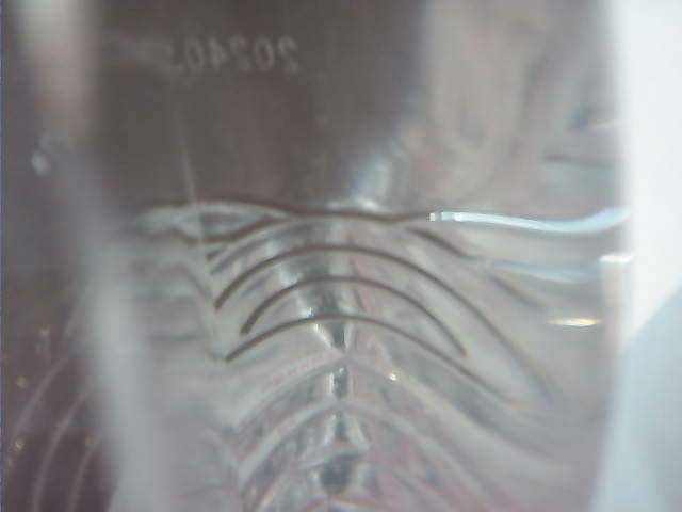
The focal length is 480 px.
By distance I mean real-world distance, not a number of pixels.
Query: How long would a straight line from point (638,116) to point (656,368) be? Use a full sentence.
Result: Going straight from point (638,116) to point (656,368) covers 7.8cm.
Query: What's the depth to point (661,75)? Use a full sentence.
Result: Relative to the camera, point (661,75) sits at a depth of 13.6cm.
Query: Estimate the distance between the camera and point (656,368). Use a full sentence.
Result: The depth of point (656,368) is 15.1cm.
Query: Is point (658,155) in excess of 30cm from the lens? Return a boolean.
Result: False
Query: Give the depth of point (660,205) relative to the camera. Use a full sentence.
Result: Point (660,205) appears at a camera distance of 14.3cm.
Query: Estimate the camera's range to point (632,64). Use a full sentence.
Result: Looking through the camera, point (632,64) is about 14.5cm away.
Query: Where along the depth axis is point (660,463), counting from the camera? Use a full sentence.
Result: Point (660,463) sits 15.6cm from the camera.
